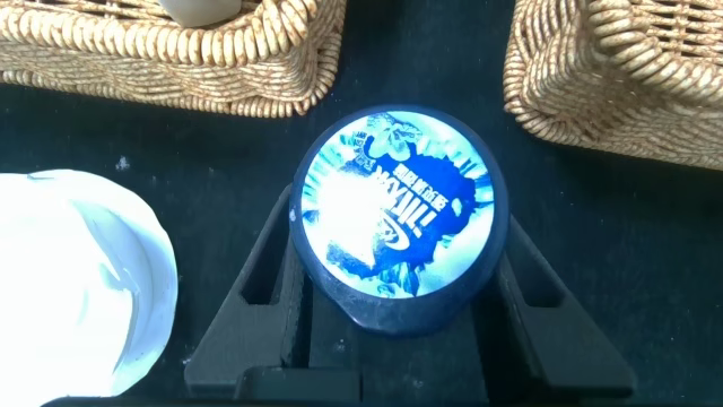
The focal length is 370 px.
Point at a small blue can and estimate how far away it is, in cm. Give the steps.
Pixel: (400, 208)
Edge pixels: (321, 135), (477, 291)
Apparent size = sqrt((477 - 321)^2 + (291 - 135)^2) = 221 px
Real size ≈ 5.4 cm
Depth = focal length * real size / apparent size = 370 * 5.4 / 221 = 9.0 cm
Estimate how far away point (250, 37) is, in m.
0.089
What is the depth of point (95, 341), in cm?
12.3
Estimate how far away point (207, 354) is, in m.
0.076
